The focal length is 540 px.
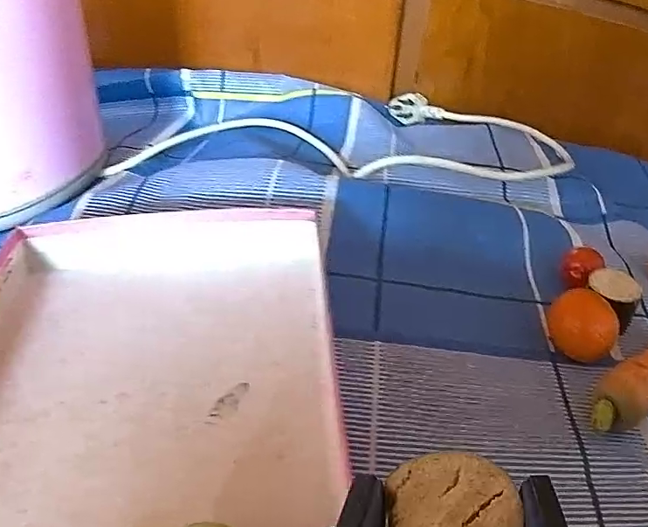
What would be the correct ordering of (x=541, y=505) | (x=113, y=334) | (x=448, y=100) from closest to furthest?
(x=541, y=505) < (x=113, y=334) < (x=448, y=100)

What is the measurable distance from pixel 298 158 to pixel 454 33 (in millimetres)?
199

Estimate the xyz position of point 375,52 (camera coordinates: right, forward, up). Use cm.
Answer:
(4.0, 48.7, 20.3)

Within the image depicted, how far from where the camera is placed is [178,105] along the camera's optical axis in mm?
501

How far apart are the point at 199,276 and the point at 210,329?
0.043 metres

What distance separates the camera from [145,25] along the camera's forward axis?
1.596 feet

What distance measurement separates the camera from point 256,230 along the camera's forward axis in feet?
0.964

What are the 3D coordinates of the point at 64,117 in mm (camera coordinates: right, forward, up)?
(-191, 347, 109)

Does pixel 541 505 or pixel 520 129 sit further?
pixel 520 129

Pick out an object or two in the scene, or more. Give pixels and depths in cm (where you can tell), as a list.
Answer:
- white cord (453, 159)
- pink tray (122, 352): 24.3 cm

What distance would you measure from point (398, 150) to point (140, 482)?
13.01 inches

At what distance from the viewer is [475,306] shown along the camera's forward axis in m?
0.286

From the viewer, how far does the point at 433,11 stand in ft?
1.508

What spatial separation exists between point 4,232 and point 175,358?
8.24 inches

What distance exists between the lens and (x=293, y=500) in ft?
0.595

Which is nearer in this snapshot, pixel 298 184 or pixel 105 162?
pixel 298 184

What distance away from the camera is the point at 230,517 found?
0.175 metres

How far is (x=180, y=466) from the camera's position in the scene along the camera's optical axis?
0.633 feet
